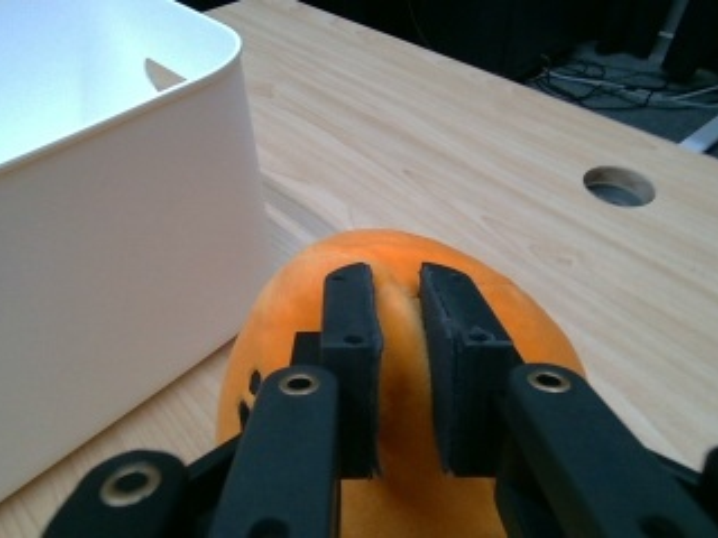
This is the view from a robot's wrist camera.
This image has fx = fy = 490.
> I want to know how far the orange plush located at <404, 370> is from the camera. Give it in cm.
approximately 9.0 cm
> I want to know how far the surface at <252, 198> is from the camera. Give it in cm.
approximately 21.7 cm
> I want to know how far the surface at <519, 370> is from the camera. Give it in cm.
approximately 7.2 cm
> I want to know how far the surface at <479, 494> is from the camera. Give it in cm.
approximately 8.8 cm
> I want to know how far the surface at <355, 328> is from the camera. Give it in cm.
approximately 8.0 cm
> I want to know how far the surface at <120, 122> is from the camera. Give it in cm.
approximately 15.1 cm
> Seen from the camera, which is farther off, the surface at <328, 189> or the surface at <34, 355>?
the surface at <328, 189>
